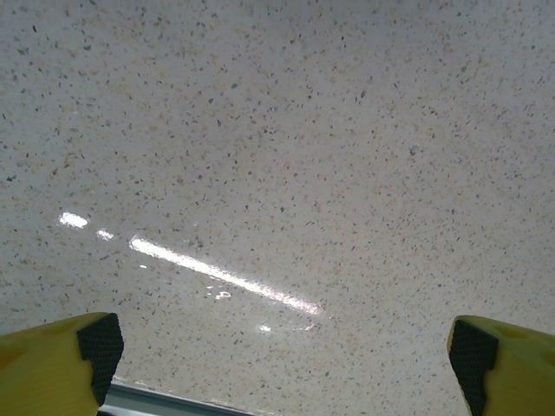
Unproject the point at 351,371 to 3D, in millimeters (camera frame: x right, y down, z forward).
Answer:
(73, 161, 329)

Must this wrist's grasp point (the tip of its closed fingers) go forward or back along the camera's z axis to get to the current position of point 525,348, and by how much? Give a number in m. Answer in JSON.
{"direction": "back", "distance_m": 0.024}

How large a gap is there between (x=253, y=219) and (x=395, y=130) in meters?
0.131

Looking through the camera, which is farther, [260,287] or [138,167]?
[260,287]

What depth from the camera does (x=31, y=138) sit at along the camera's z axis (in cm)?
21.3

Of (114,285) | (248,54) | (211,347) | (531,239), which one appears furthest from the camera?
(531,239)

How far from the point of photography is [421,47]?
0.247 meters

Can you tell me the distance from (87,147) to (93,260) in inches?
3.22

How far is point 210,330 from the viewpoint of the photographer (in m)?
0.282

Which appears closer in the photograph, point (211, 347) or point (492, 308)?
point (211, 347)

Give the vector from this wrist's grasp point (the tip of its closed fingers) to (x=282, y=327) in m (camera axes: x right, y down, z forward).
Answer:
(0.003, 0.071, 0.203)

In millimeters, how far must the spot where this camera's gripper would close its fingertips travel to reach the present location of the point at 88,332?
48

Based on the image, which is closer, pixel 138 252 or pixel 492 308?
pixel 138 252

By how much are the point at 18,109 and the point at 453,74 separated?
30.4cm

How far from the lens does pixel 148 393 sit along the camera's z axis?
0.288 meters

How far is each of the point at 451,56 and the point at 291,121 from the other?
133 mm

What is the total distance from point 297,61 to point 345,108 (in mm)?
49

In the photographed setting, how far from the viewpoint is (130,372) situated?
0.913 feet

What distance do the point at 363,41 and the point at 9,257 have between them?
0.290 m

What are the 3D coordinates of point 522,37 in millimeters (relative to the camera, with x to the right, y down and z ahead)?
(191, -133, 261)

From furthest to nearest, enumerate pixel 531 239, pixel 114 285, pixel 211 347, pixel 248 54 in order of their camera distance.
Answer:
pixel 531 239 > pixel 211 347 > pixel 114 285 > pixel 248 54

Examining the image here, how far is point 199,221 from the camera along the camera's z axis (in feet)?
0.827

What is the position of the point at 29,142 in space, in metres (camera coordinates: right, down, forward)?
(-0.158, -0.042, 0.213)

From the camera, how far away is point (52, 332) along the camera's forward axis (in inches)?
3.06

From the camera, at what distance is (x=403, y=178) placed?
0.907ft

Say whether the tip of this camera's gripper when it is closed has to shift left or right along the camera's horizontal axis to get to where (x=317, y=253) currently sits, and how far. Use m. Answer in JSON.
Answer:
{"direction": "right", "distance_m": 0.032}

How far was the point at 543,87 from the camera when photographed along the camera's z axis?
278 mm
